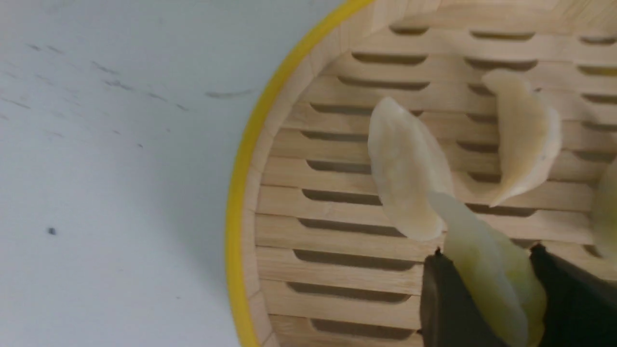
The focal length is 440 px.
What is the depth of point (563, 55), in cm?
20.4
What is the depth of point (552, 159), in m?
0.184
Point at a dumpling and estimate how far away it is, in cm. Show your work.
Position in the image: (530, 122)
Endpoints: (519, 74), (527, 190)
Size in the image = √((527 - 519)² + (190 - 74)²) = 116 px
Real size ≈ 5.3 cm
Distance = focal length · real size / size in the image = 440 · 5.3 / 116 = 20.1 cm
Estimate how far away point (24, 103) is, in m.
0.250
